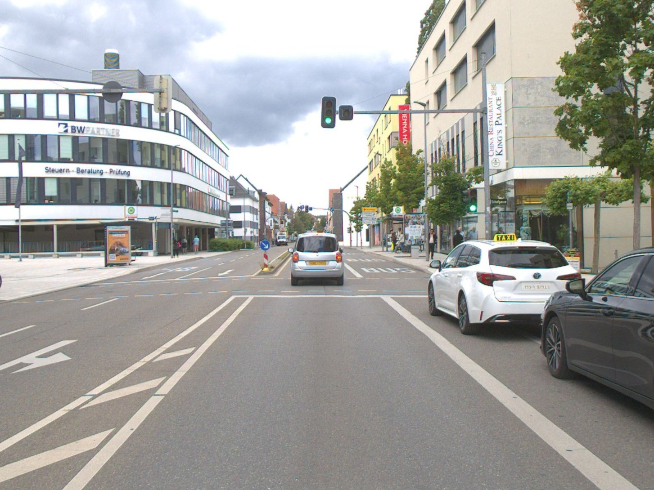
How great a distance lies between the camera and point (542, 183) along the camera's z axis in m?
31.5

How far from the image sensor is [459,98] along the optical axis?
4269 centimetres

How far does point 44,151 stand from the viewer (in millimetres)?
65605

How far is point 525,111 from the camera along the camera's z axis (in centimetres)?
3117

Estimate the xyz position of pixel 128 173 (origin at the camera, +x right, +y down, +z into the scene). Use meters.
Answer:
(-19.09, -6.53, 69.63)

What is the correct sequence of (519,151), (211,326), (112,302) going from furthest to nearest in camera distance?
(519,151) → (112,302) → (211,326)

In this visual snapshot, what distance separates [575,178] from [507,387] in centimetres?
2581

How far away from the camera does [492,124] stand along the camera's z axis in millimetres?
32094

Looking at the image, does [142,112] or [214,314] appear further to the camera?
[142,112]

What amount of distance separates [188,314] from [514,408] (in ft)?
29.7

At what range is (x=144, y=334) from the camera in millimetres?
11465

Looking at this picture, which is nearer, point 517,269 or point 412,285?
point 517,269

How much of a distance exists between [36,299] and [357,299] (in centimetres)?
1015

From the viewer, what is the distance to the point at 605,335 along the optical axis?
6.74 meters

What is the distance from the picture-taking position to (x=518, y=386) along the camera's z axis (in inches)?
292

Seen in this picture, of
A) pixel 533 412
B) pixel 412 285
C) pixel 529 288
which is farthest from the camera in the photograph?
pixel 412 285

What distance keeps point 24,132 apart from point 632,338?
66.8 metres

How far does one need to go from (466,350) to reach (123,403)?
4.91 metres

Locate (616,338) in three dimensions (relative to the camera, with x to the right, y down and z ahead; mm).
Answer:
(2543, 783, 6393)

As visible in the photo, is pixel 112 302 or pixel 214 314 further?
pixel 112 302

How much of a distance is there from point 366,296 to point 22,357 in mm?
10014

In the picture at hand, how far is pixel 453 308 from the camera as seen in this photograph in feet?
40.9

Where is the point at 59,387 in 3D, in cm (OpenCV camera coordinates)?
(-275, 140, 751)
